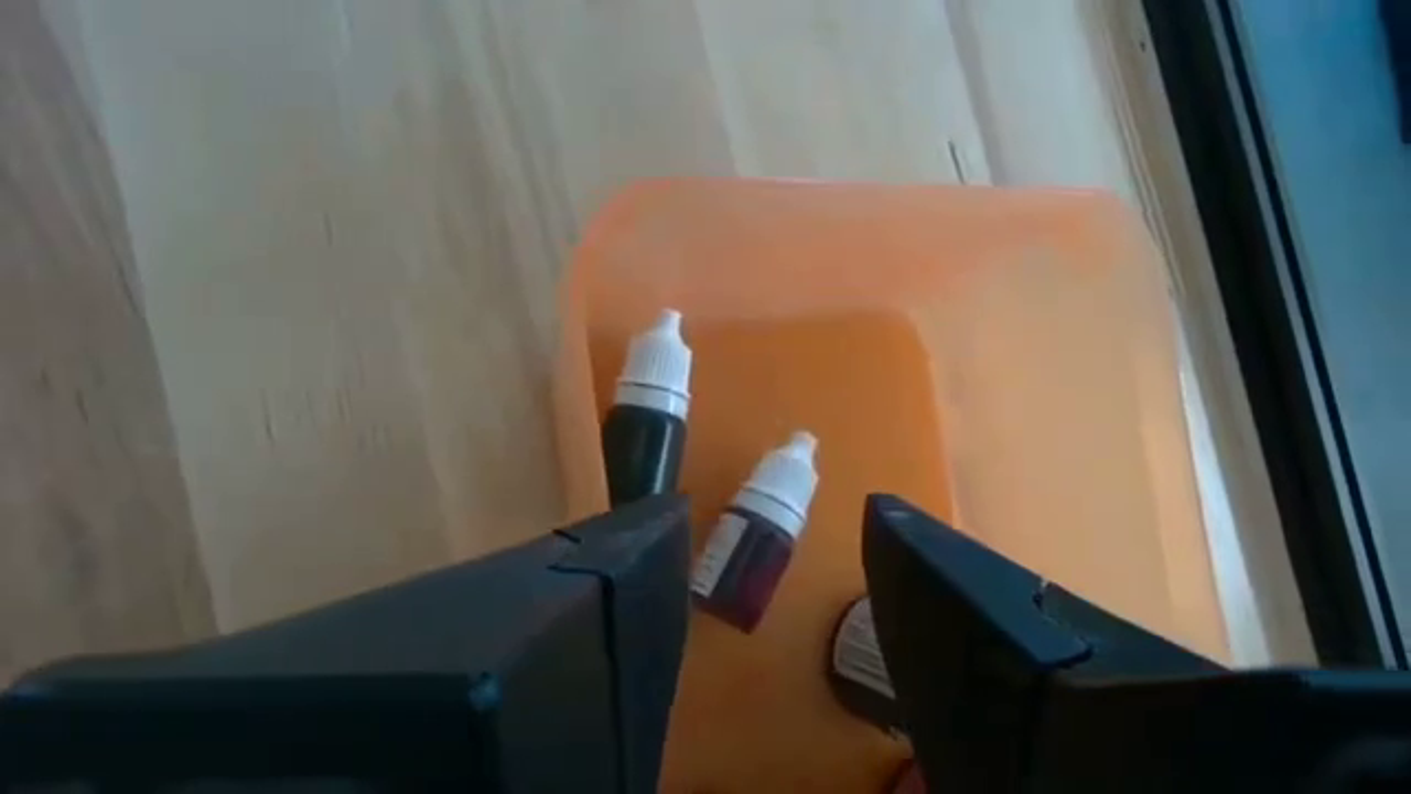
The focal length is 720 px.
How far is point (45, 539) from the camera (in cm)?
12.6
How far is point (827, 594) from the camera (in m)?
0.183
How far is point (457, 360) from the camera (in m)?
0.157
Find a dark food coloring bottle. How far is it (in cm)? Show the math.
Pixel: (741, 563)
Edge pixels: (729, 508), (794, 541)
Apparent size = sqrt((794 - 729)**2 + (541 - 508)**2) = 73 px
Physical size ~ 1.6 cm
Distance = focal length * physical size / apparent size = 720 * 1.6 / 73 = 15.8 cm
